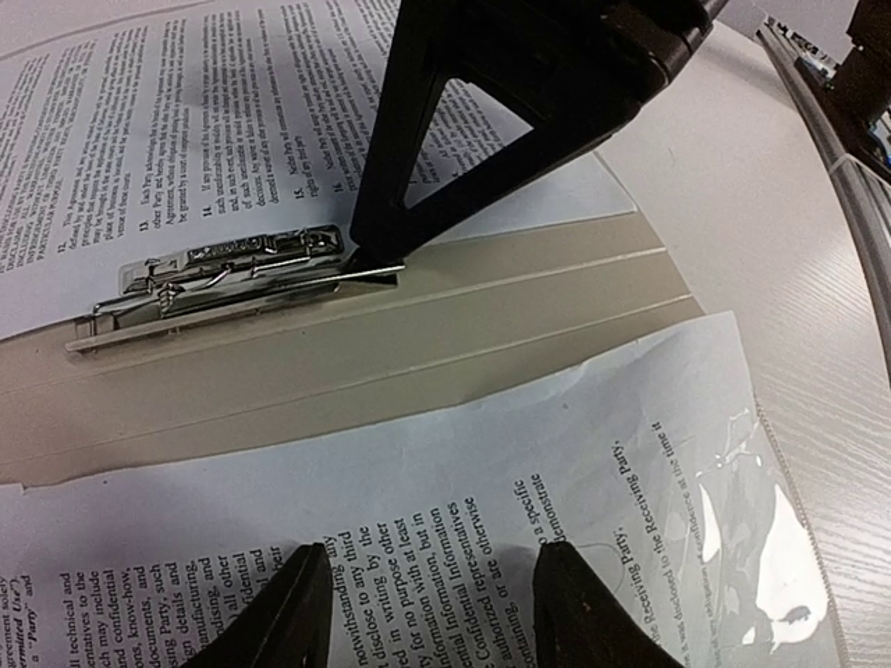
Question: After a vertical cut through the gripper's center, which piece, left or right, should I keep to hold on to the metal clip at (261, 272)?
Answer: Left.

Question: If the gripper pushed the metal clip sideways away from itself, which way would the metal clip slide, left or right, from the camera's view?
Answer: Left.

